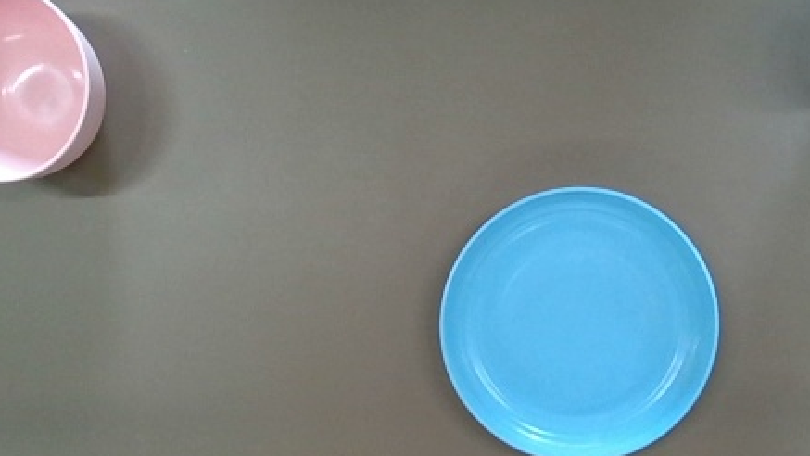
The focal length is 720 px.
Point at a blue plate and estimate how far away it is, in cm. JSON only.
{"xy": [579, 303], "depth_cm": 53.2}
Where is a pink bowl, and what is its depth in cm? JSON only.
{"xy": [2, 78], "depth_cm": 52.4}
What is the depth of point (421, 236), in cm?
53.6
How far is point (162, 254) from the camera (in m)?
0.55
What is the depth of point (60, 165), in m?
0.52
